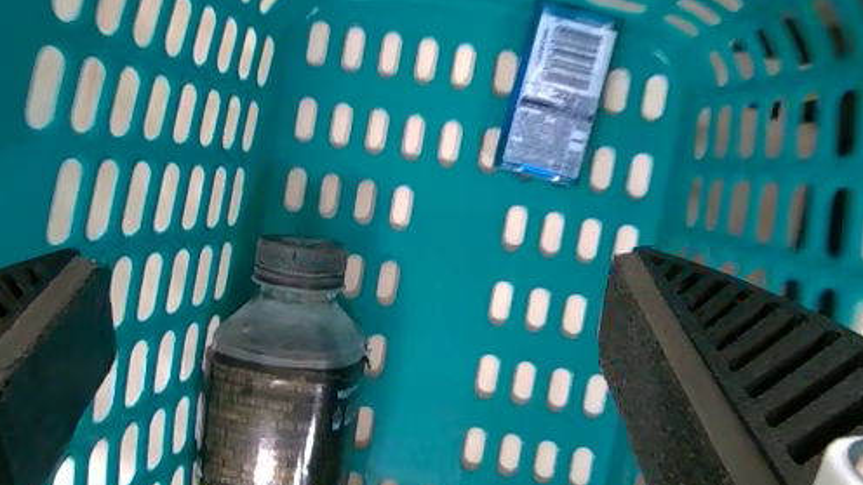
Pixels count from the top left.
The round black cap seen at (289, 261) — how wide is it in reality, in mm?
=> Approximately 20 millimetres.
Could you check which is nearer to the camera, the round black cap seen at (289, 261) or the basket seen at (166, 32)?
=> The basket.
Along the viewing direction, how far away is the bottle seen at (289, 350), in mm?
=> Approximately 277 millimetres.
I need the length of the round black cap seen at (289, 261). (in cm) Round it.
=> Approximately 4 centimetres.
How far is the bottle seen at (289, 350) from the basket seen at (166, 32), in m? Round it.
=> Approximately 0.13 metres.
